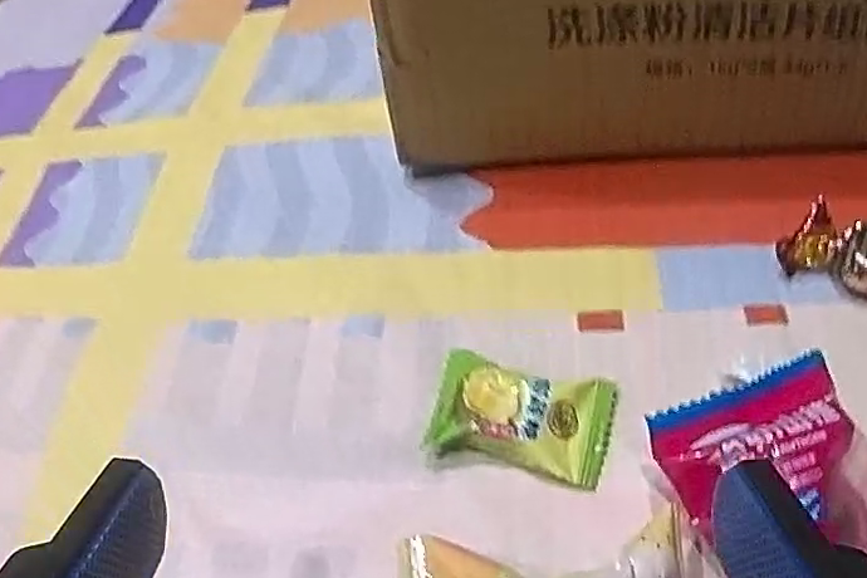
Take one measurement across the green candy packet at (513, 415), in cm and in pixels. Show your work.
True span ≈ 4.7 cm
Endpoints: (433, 397), (611, 439)
Span in the image = √((611 - 433)² + (439 - 397)²) = 183 px
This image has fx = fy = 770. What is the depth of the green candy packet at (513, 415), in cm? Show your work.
Distance = focal length × true span / span in the image = 770 × 4.7 / 183 = 19.8 cm
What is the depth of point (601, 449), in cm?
19.0
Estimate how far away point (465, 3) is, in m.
0.22
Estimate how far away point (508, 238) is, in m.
0.25
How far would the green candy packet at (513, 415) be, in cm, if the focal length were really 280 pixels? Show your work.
Distance = focal length × true span / span in the image = 280 × 4.7 / 183 = 7.2 cm
